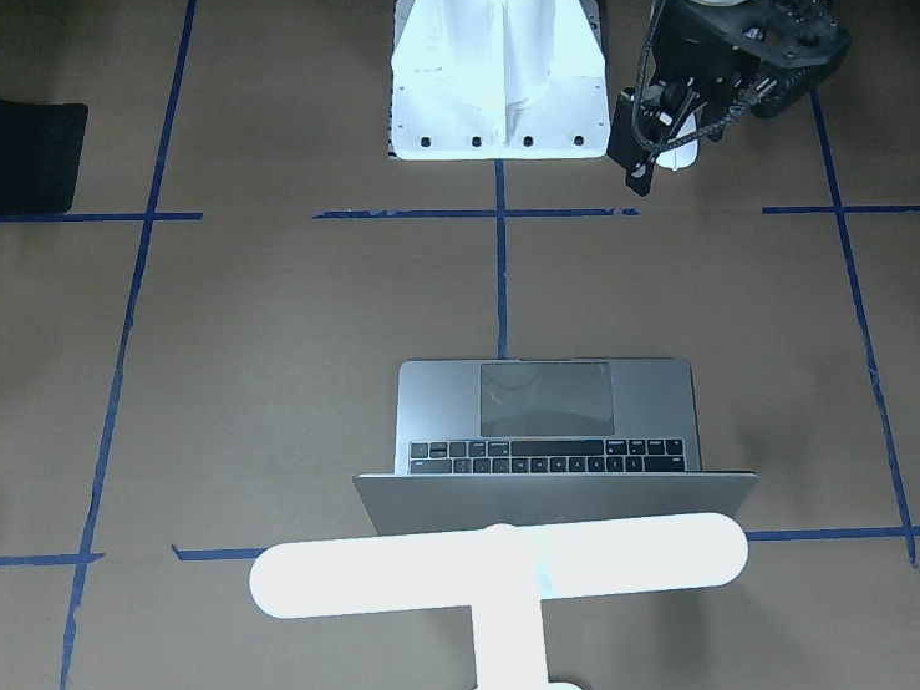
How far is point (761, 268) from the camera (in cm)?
98.0
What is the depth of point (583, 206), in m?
1.009
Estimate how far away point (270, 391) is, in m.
0.891
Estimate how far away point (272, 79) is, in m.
1.067
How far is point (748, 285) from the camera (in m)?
0.971
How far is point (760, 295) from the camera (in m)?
0.968
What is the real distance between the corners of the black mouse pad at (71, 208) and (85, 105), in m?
0.148
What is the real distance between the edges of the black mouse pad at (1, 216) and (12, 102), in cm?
15.8
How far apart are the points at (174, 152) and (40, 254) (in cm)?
19.0
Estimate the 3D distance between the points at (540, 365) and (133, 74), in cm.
64.9
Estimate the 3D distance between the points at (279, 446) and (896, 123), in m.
0.839
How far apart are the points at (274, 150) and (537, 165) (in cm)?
31.2
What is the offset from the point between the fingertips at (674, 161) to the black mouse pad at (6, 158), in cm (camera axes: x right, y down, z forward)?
-73.7, -9.4, 28.1
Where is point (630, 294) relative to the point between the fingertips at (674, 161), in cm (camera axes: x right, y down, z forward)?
-1.7, 6.8, 24.8
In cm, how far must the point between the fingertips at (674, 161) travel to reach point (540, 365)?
27.4
